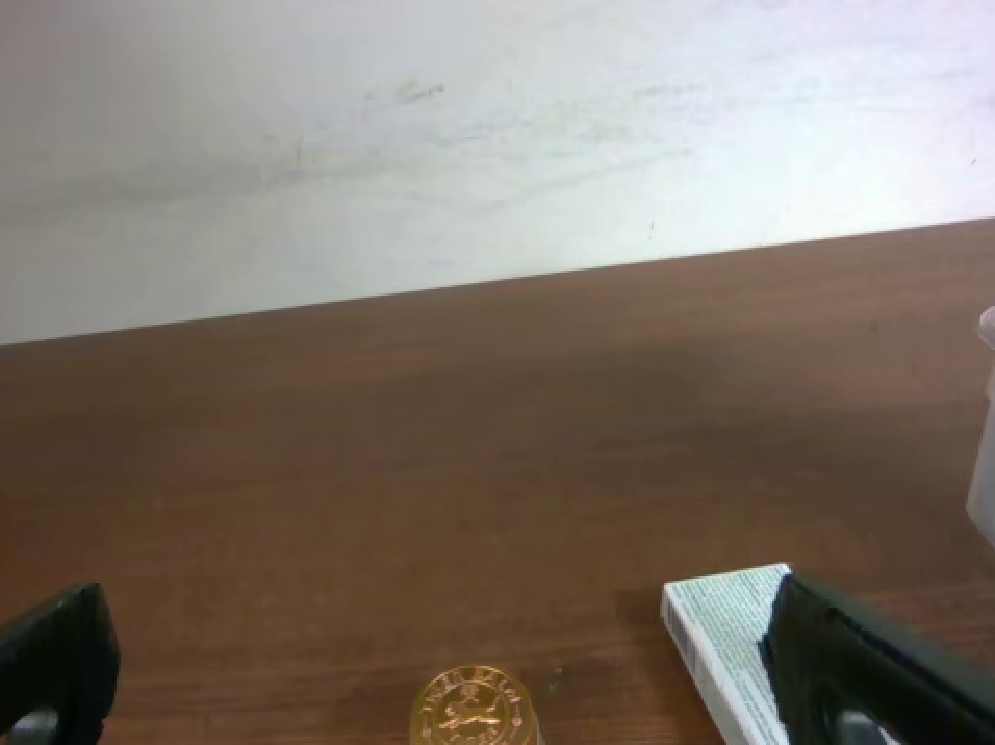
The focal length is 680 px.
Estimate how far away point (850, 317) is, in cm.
47.2
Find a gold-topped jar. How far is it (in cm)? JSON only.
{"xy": [475, 706], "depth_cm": 20.7}
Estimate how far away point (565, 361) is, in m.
0.479
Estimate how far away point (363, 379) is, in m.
0.499
